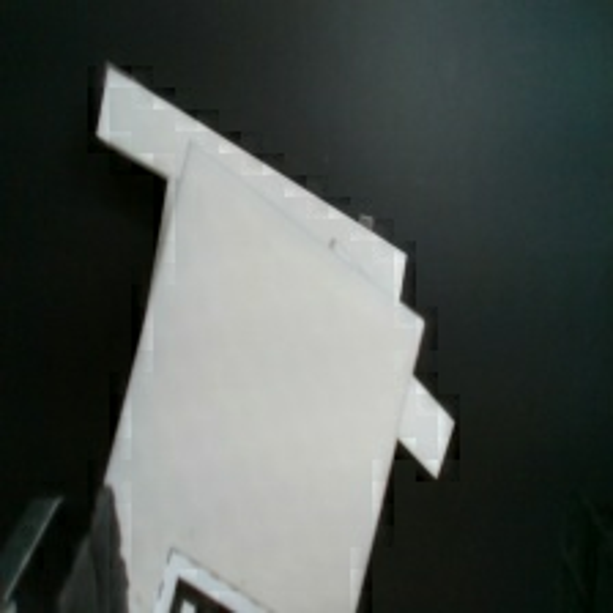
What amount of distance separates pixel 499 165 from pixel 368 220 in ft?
0.325

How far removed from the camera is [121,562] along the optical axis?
0.092 metres

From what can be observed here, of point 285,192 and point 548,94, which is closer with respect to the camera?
point 285,192

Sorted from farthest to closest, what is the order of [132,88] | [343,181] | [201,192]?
1. [343,181]
2. [132,88]
3. [201,192]

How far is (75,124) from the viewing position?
0.237 m

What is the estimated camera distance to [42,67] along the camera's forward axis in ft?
0.760

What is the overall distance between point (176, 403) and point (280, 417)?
23 mm

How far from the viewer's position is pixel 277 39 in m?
0.261

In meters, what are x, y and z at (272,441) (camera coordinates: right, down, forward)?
(-0.009, 0.018, 0.098)

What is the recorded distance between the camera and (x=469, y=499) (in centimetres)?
30.6

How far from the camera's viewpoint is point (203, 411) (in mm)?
94

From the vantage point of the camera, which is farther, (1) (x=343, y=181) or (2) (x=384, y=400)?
(1) (x=343, y=181)

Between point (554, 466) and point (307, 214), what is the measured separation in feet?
0.730

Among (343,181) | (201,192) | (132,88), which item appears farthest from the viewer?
(343,181)

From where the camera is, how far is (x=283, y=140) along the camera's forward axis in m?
0.264

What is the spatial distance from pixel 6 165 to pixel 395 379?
22.7 cm

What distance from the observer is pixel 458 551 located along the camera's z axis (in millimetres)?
305

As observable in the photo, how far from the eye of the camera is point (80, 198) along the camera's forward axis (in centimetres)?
23.8

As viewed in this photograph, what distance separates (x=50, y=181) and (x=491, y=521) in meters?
0.307

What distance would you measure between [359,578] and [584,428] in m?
0.296

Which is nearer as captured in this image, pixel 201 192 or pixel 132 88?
pixel 201 192

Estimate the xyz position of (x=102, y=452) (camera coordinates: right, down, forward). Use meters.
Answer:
(-0.118, 0.048, 0.246)

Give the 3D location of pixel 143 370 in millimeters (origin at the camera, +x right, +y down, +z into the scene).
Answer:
(-35, 8, 91)
